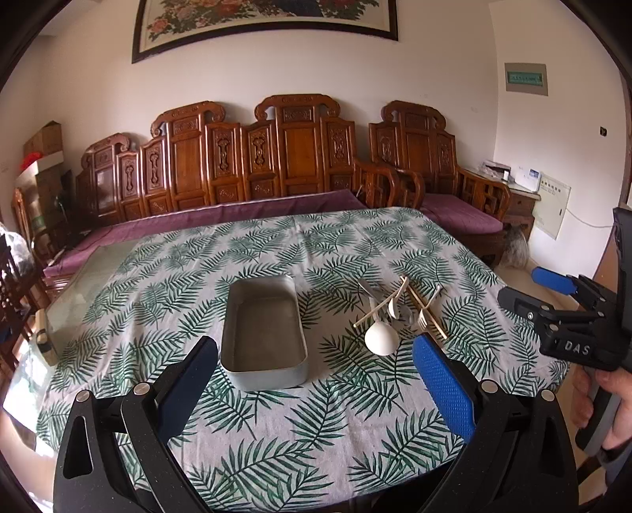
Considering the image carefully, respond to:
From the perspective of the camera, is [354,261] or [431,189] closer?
[354,261]

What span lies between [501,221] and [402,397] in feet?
4.620

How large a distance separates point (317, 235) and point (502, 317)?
1.815 feet

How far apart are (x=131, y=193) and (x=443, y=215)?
1.921 m

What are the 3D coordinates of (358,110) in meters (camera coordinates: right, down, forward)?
(0.276, -1.033, 1.327)

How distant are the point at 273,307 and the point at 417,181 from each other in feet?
2.842

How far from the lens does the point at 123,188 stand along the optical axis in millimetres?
1215

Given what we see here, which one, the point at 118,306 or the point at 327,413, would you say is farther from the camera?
the point at 118,306

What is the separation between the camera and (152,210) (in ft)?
4.309

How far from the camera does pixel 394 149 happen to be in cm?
142.4

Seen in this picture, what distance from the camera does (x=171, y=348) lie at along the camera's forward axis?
14.55 inches

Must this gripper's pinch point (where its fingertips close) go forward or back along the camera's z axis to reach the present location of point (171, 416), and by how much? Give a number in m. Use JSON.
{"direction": "back", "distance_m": 0.066}

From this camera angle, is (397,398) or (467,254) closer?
(397,398)

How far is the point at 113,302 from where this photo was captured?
18.12 inches

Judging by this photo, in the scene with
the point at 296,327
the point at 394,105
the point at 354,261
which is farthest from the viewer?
the point at 394,105

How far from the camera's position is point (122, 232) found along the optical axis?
44.03 inches

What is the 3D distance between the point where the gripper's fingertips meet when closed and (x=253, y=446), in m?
0.237

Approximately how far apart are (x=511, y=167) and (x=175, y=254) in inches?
93.31

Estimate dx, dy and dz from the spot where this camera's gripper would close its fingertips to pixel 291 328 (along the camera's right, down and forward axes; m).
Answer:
(-0.043, 0.071, 0.289)

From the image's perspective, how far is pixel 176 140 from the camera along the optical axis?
1.192 metres

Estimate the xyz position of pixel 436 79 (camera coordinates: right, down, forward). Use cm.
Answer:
(89.3, -139.8, 121.8)

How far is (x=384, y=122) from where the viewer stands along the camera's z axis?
4.430 ft

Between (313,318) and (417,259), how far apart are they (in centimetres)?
34.0

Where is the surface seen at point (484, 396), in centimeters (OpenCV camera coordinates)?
(6.0, 4.5, 6.2)

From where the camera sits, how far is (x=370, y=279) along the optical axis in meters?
0.541

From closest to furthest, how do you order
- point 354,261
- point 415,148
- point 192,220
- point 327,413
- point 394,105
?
point 327,413
point 354,261
point 192,220
point 394,105
point 415,148

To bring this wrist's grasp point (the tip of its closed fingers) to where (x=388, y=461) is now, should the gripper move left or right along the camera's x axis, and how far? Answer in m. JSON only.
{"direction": "right", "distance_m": 0.090}
